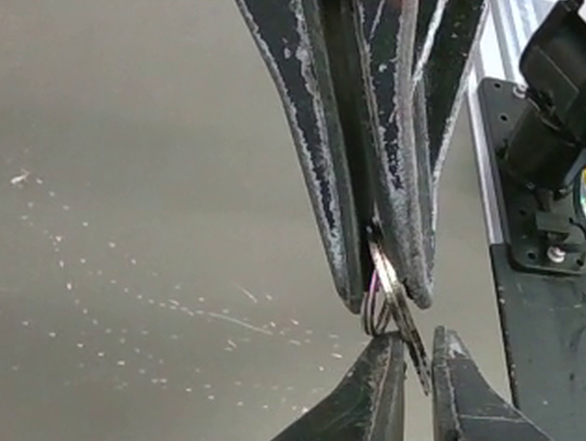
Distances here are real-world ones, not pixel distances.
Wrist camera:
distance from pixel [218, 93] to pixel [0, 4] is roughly 16 centimeters
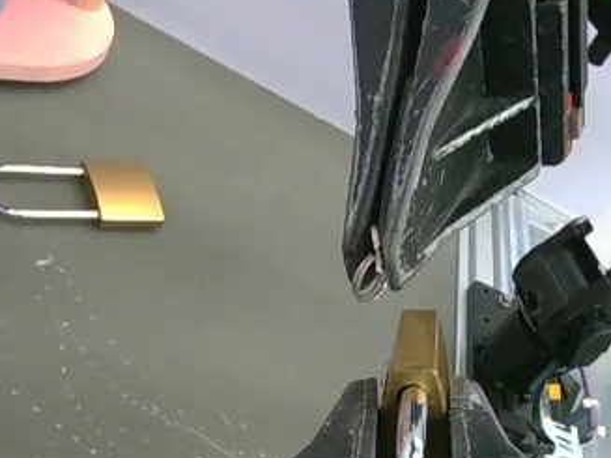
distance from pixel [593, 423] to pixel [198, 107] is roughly 45 centimeters
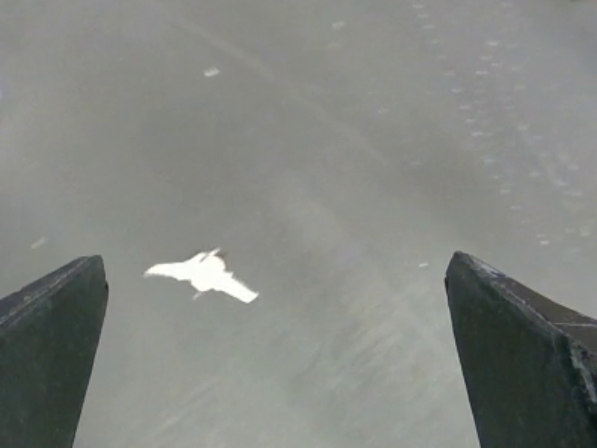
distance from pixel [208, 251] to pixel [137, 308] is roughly 6 centimeters
